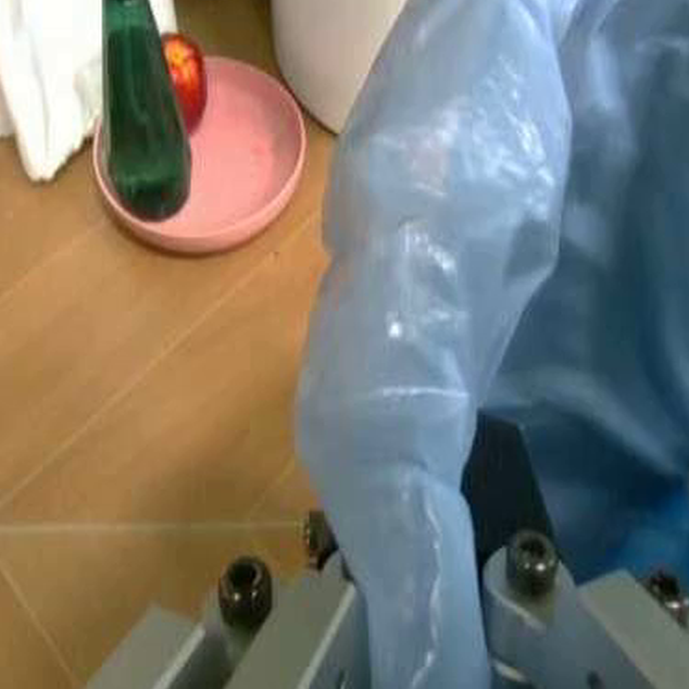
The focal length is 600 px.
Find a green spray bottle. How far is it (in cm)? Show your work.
Location: (141, 106)
Edges: (102, 92), (171, 82)
Size in pixels = √((171 − 102)² + (92 − 82)²) = 70 px
Actual size ≈ 5.9 cm
Depth = focal length × actual size / size in pixels = 600 × 5.9 / 70 = 50.6 cm
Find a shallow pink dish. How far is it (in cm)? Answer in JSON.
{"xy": [230, 169], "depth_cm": 62.0}
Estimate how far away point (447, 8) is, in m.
0.106
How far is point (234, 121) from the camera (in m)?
0.647
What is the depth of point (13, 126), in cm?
55.0
